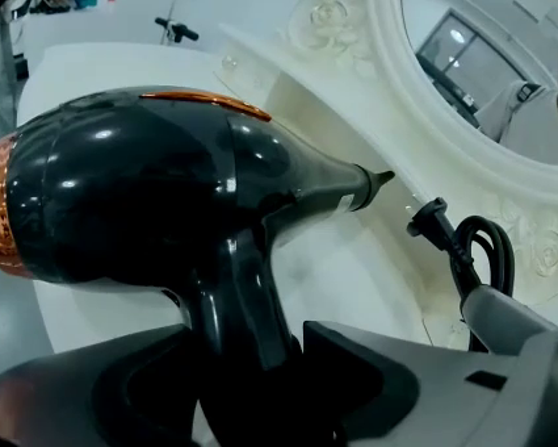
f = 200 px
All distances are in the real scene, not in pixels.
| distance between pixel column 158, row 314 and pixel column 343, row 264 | 17.2cm |
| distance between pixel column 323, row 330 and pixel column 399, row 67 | 34.1cm |
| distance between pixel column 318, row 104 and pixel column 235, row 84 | 15.0cm |
